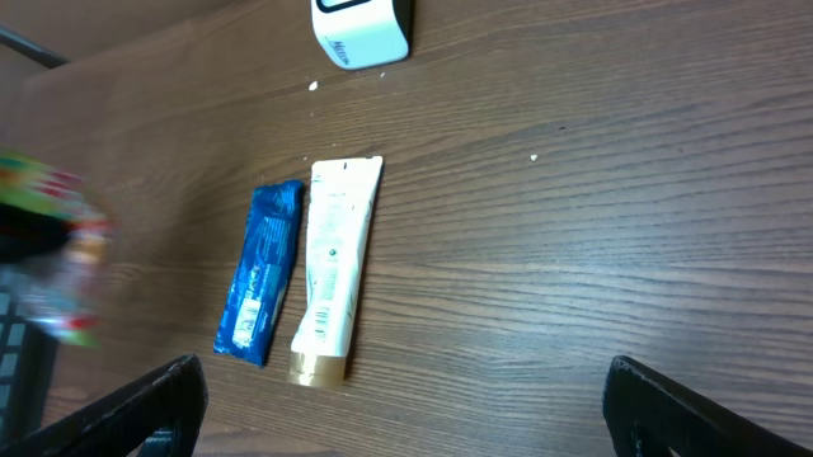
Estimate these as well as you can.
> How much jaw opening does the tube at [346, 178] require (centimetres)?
4.8 cm
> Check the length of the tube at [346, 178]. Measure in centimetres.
21.2 cm
